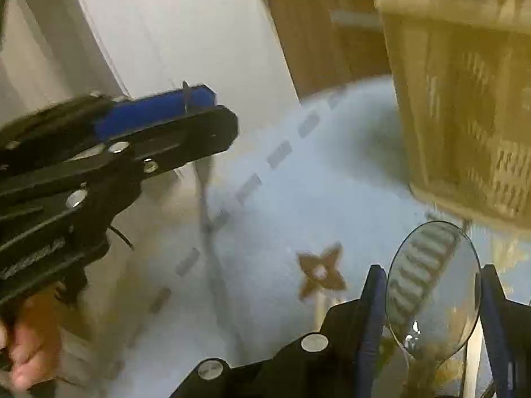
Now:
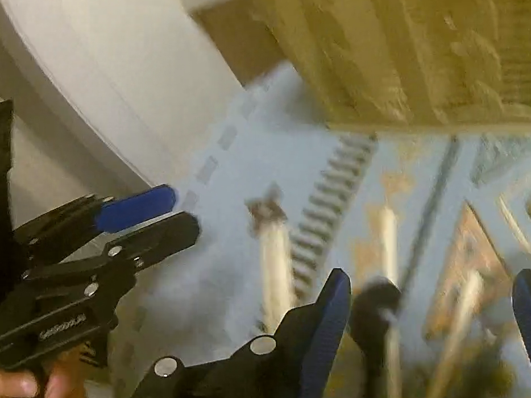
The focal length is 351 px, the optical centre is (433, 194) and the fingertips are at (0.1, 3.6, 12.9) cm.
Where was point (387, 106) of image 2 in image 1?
[497, 198]
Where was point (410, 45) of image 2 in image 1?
out of view
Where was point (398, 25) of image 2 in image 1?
out of view
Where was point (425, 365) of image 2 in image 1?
out of view
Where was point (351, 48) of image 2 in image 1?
[494, 133]
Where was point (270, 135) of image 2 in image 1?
[333, 172]
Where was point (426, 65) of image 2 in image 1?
out of view
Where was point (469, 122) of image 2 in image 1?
out of view
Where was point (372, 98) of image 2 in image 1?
[485, 185]
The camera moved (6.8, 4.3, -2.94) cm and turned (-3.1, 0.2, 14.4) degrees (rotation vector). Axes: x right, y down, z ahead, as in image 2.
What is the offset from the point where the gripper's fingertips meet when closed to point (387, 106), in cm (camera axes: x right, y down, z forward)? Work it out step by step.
Match in image 1: (497, 198)
Lens distortion: small
Without the rotation = (497, 198) rotated by (3.1, -0.2, -14.4) degrees = (492, 163)
Shift in x = 492 - 387 = 105 px
Pixels from centre = 492 - 433 = 59 px
Depth = (focal length * move right - pixels from centre * move ahead) / shift = (351 * 6.8 - 59 * (-2.94)) / 105 = (2386.8 - (-173.46)) / 105 = 2560.26 / 105 = 24.4 cm
Right of the camera ≈ -3.3 cm
Down from the camera ≈ -6.3 cm
From the fingertips = (right, down, depth) - fingertips = (-3.3, -6.3, 24.4) - (0.1, 3.6, 12.9) = (-3.4, -9.9, 11.5) cm
If I closed now, would that point be between the fingertips? no
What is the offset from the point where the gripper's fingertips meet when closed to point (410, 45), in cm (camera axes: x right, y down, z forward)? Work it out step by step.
Match in image 1: out of view, so can't triangulate
Depth by eye ≈ 18.3 cm
Right of the camera ≈ -1.3 cm
Down from the camera ≈ -8.3 cm
From the fingertips = (right, down, depth) - fingertips = (-1.3, -8.3, 18.3) - (0.1, 3.6, 12.9) = (-1.4, -11.9, 5.4) cm
If I closed now, would that point be between the fingertips? no
